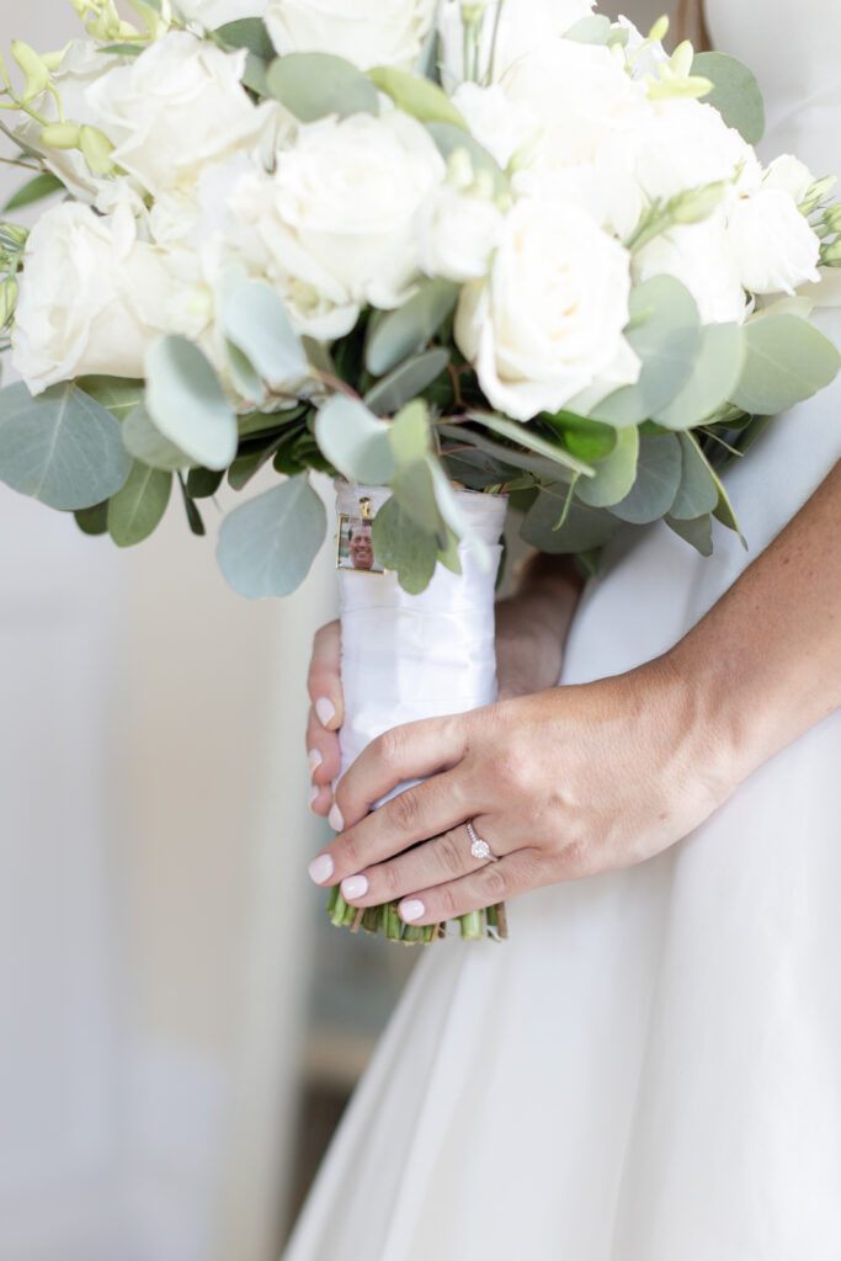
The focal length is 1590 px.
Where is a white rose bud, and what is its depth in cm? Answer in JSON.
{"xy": [548, 312], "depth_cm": 53.1}
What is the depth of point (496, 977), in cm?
77.3
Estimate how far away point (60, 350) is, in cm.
57.3
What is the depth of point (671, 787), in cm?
64.9
